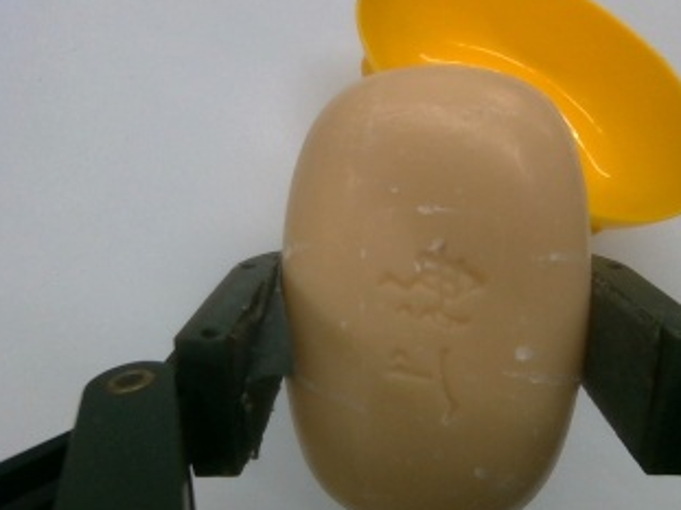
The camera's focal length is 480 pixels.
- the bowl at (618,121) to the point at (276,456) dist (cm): 17.2
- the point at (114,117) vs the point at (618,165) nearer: point at (618,165)
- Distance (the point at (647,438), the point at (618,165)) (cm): 12.2
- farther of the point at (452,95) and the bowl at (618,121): bowl at (618,121)
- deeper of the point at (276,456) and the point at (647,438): point at (276,456)
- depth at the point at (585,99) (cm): 16.9
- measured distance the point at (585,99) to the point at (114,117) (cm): 19.4
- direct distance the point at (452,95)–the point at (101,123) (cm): 18.7
